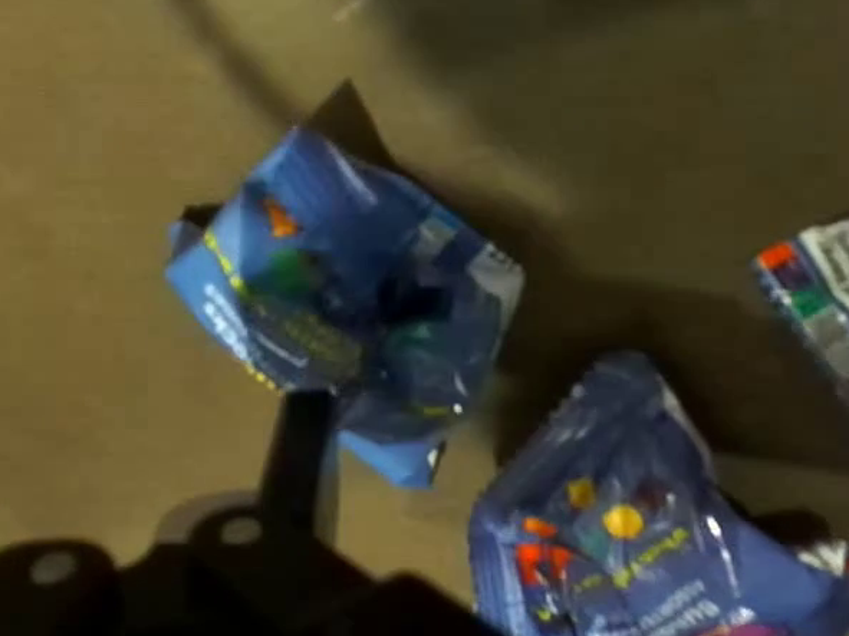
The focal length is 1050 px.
The width across the blue packet at (344, 284) works out to 51 millimetres.
The blue packet at (344, 284) lies at roughly 171 millimetres from the camera.
